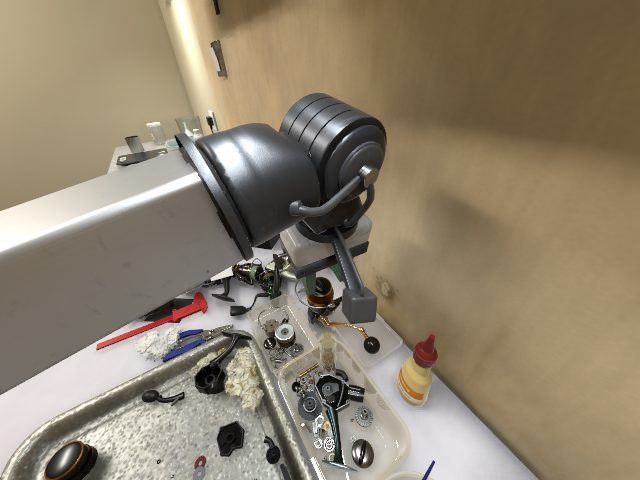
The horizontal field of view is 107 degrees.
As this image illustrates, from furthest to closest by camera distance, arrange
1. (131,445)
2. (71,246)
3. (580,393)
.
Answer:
(131,445) > (580,393) > (71,246)

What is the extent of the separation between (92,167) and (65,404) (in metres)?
1.770

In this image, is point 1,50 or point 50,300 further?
point 1,50

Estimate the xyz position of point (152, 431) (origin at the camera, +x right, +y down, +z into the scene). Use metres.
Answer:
(-0.224, 0.256, 0.317)

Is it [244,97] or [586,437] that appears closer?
[586,437]

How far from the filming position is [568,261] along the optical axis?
178 mm

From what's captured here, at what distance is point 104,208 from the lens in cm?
10.9

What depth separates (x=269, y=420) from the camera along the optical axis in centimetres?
32.1

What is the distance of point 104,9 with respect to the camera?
4.150 ft

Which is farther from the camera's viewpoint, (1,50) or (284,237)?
(1,50)

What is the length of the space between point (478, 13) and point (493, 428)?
17.14 inches

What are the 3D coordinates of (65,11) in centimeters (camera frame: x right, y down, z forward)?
(-129.0, -115.8, 120.4)

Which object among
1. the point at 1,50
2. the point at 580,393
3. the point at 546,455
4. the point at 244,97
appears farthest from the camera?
the point at 1,50

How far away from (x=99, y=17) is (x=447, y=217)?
6.655 ft

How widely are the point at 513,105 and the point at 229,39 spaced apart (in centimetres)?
69.7

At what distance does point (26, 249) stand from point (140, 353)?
0.401 m

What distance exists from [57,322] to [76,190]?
7.1 centimetres

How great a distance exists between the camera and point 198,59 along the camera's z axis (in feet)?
3.308

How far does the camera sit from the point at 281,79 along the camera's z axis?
1.471 feet

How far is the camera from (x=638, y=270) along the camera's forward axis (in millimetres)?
150

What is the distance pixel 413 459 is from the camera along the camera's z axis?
11.25 inches

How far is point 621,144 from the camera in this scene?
139 millimetres

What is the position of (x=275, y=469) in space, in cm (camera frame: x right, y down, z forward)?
(-5.3, 27.3, 28.2)
